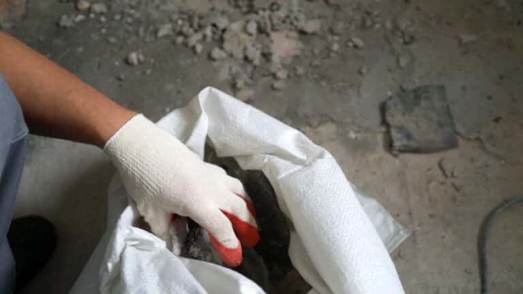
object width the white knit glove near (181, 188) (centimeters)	9.5
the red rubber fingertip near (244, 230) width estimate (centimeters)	2.0
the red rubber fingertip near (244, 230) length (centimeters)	5.5
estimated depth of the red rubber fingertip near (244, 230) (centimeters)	67.1
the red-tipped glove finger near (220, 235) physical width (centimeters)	2.8
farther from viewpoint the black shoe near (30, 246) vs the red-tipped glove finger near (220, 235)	black shoe
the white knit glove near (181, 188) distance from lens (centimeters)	63.4
